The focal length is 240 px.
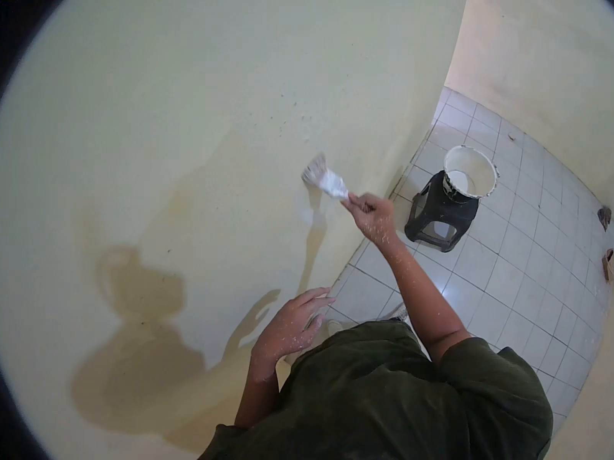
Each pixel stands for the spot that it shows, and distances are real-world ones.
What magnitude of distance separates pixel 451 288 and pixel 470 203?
585 mm

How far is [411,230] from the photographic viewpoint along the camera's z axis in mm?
1427

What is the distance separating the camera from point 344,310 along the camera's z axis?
1.41 meters

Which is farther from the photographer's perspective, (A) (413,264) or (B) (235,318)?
(B) (235,318)

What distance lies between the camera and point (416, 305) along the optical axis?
39.1 cm

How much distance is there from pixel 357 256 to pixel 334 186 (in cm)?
112.6

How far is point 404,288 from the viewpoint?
41.7 centimetres

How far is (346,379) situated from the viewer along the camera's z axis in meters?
0.29

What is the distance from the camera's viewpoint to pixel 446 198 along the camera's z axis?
104.3 cm

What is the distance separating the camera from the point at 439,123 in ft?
5.31

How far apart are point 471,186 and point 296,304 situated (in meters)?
1.10

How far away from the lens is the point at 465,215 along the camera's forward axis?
104.7cm

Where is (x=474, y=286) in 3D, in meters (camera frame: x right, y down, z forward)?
(1.098, 0.376, 1.238)

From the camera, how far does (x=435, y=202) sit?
43.23 inches

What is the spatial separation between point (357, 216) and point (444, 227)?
1.28 metres

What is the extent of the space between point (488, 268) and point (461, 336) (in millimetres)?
1320

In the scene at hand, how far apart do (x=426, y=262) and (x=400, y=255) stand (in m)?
1.14

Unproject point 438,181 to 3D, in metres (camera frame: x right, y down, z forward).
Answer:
(0.679, -0.259, 1.073)

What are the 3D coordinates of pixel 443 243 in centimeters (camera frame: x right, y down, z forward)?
(84.7, 8.3, 129.7)
